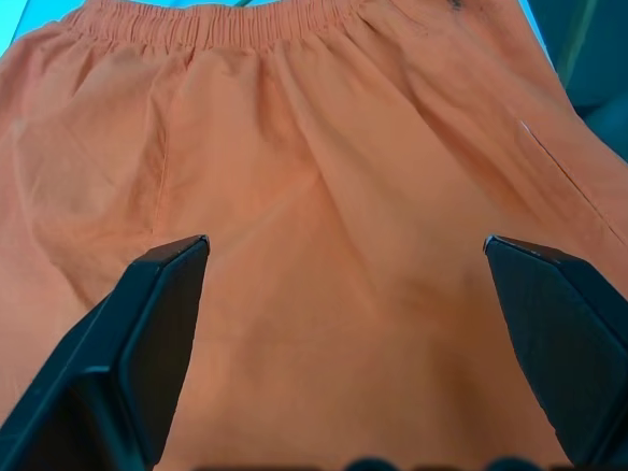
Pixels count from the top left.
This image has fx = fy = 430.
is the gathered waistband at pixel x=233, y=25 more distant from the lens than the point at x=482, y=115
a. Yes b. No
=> a
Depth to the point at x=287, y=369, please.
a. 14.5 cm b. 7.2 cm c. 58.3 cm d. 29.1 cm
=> a
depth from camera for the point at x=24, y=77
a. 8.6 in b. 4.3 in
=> a
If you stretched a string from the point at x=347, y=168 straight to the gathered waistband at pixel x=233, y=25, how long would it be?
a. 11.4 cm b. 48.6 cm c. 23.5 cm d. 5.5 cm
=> a
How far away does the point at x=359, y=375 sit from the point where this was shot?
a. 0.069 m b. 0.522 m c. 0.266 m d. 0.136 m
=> d
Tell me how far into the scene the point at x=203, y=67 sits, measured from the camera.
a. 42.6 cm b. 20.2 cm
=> b
